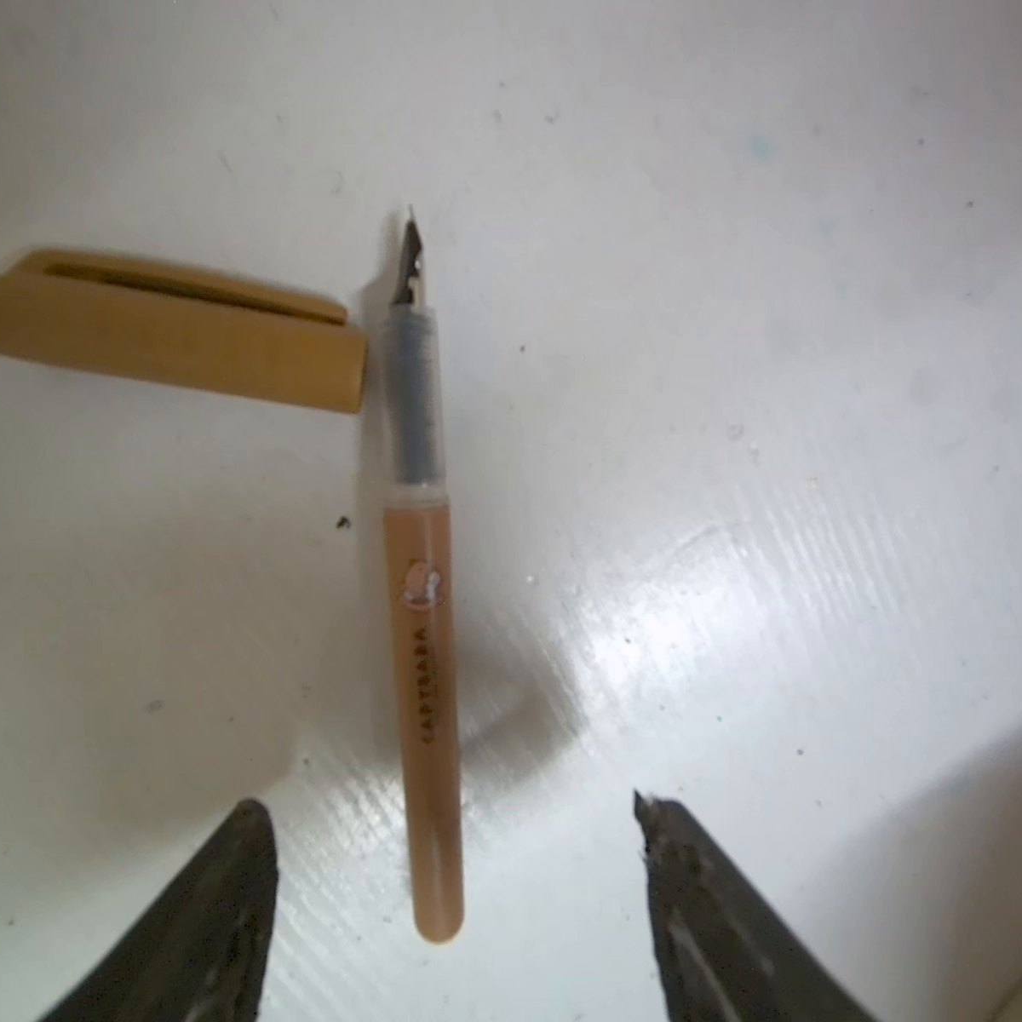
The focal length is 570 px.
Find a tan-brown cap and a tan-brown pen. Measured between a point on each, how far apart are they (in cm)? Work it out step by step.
Tan-brown cap: pixel (82, 310), depth ≈ 8.6 cm
Tan-brown pen: pixel (416, 498), depth ≈ 10.3 cm
Gap in the image plane ≈ 5.6 cm
Depth gap = 10.3 - 8.6 = 1.7 cm
Distance = √(gap in the image plane² + depth gap²) = √(5.6² + 1.7²) = 5.9 cm
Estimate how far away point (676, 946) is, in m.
0.082
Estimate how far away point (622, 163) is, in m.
0.101
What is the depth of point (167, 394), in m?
0.098
